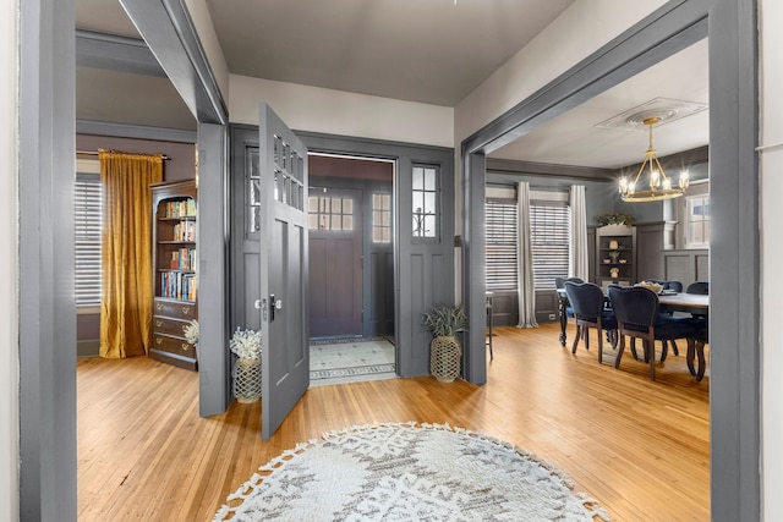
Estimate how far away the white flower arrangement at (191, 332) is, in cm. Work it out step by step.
Edges: (194, 319), (194, 346)
Actual span ≈ 29.1 cm
Span in the image = 346 - 319 = 27 px
Focal length ≈ 360 px
Distance from the camera = focal length × actual span / span in the image = 360 × 29.1 / 27 = 388.0 cm
